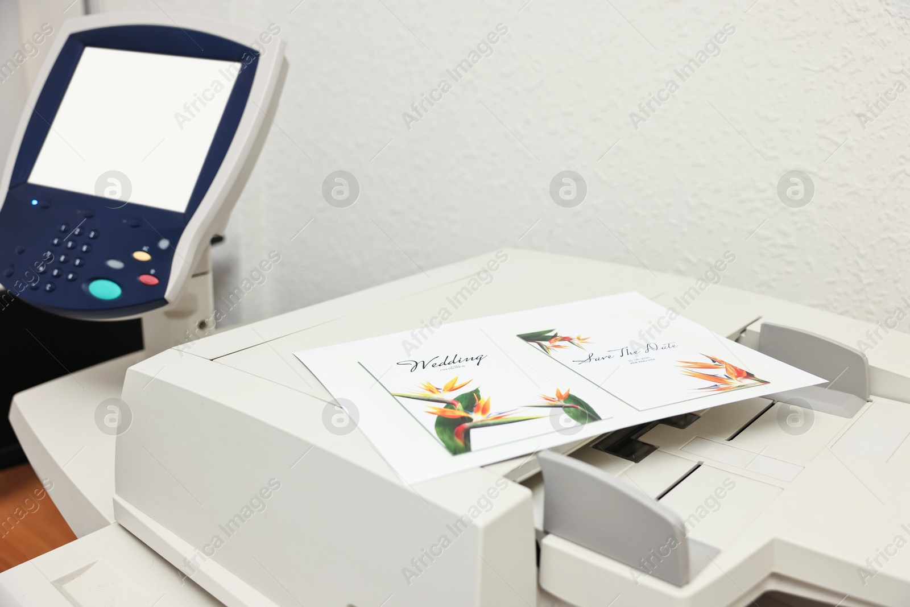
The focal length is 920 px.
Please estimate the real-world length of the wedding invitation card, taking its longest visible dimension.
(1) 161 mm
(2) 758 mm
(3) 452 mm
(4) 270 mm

4

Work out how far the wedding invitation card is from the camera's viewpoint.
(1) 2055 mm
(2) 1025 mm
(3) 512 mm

3

